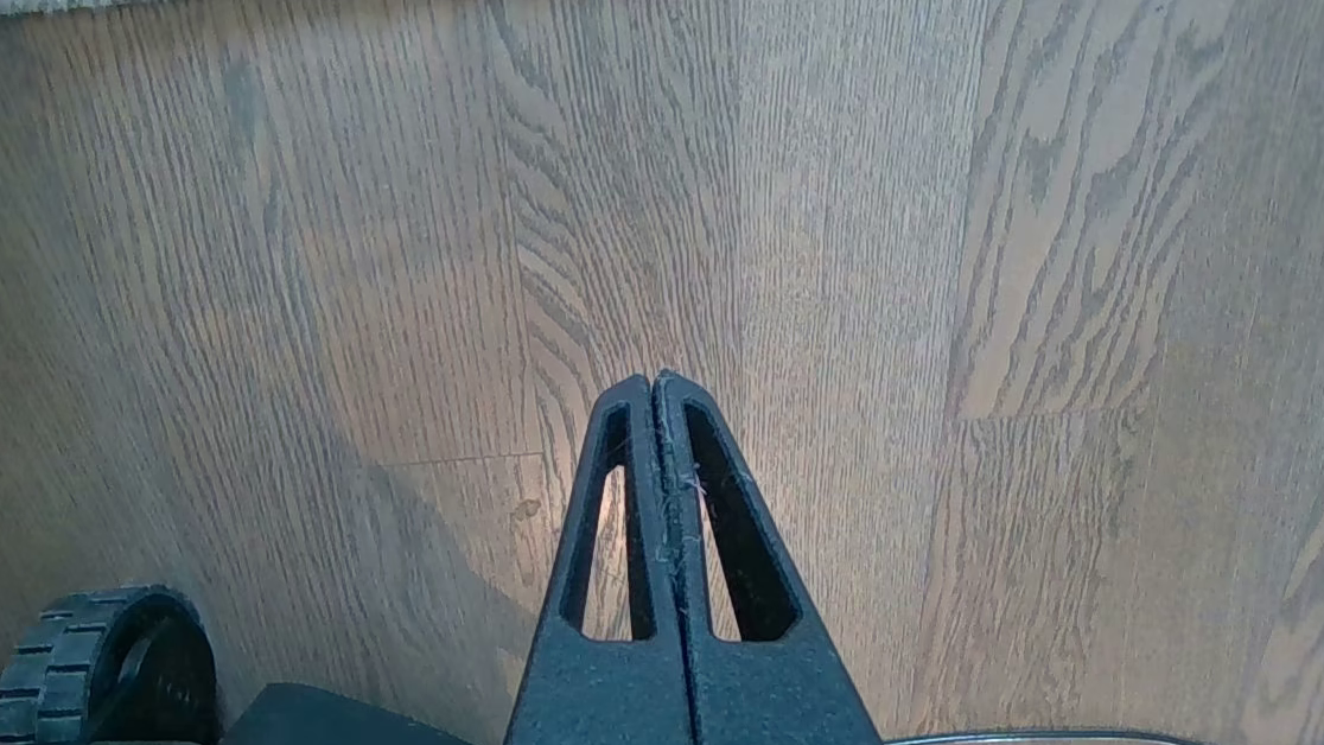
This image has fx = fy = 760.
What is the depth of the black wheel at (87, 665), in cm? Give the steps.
Actual size ~ 12.1 cm
Edges: (7, 666), (212, 665)
Size in the image = sqrt((212 - 7)**2 + (666 - 665)**2) = 205 px
Distance = focal length * actual size / size in the image = 760 * 12.1 / 205 = 44.9 cm
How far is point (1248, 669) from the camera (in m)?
0.55
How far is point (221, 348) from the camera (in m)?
0.46
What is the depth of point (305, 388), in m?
0.47
